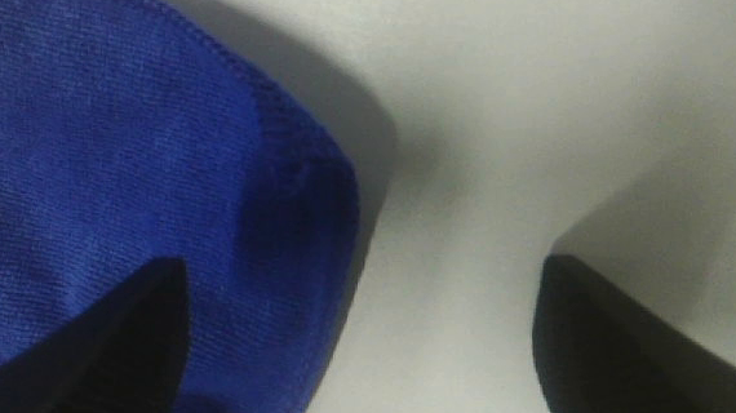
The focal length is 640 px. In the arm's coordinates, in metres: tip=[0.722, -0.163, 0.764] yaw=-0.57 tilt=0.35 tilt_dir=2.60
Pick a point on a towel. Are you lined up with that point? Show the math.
Towel: pixel (103, 107)
Spot straight below the gripper: (388, 257)
Offset right in the picture ≈ -0.064 m
Offset up in the picture ≈ 0.027 m
Picture right, in the arm's axes = (cos(yaw), sin(yaw)) = (cos(-0.57), sin(-0.57)) = (0.842, -0.540)
Picture up, in the arm's axes = (-sin(yaw), cos(yaw)) = (0.540, 0.842)
Move = offset right × picture right + offset up × picture up = -0.064 × (0.842, -0.540) + 0.027 × (0.540, 0.842) = (-0.039, 0.057) m
Target = tip + move = (0.722, -0.163) + (-0.039, 0.057) = (0.683, -0.106) m
Distance to move = √((-0.039)² + 0.057²) = 0.069 m
Lined up (within 0.02 m)? 0.069 ≥ 0.02, so no
